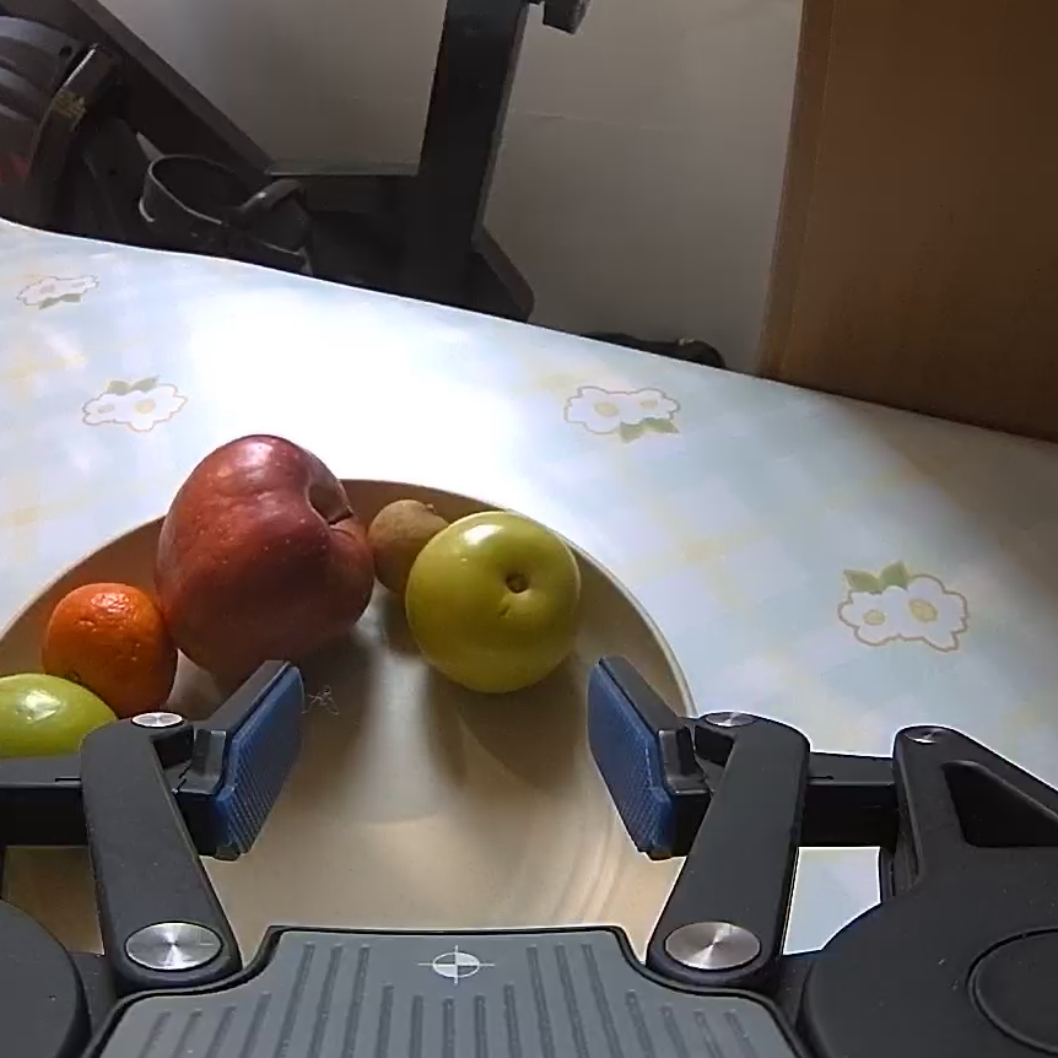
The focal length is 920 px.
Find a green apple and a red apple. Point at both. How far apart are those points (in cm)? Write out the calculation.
Green apple: pixel (497, 588), depth ≈ 23.0 cm
Red apple: pixel (265, 555), depth ≈ 22.6 cm
Difference in the image plane ≈ 5.8 cm
Depth difference = 23.0 − 22.6 = 0.4 cm
Distance = √(difference in the image plane² + depth difference²) = √(5.8² + 0.4²) = 5.8 cm
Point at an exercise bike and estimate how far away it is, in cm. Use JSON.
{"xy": [41, 117], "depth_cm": 86.1}
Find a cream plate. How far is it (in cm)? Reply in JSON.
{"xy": [436, 804], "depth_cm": 22.5}
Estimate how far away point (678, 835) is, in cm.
9.5
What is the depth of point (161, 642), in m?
0.239
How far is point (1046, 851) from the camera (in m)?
0.059
